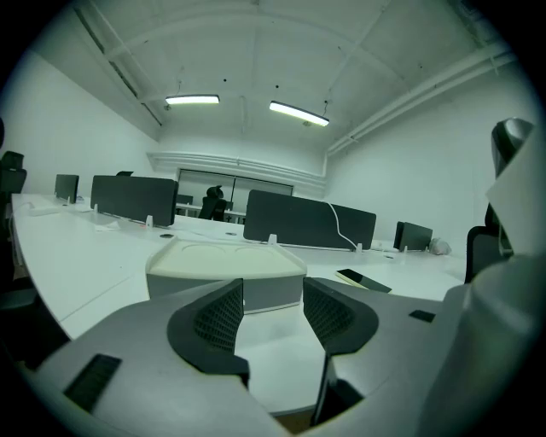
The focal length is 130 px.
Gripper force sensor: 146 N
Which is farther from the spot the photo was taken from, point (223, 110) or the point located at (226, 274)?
point (223, 110)

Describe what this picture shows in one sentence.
A fisheye view from a gripper with two dark textured fingers shows a white-walled office with white desks, dark divider panels, black chairs and two lit ceiling lights.

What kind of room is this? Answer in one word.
Office

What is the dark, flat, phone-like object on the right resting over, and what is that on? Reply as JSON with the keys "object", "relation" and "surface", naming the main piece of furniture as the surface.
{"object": "dark flat phone-like object", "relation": "on", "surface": "white desk"}

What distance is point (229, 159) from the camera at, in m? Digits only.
2.94

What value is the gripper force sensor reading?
The gripper force sensor reads 146 N.

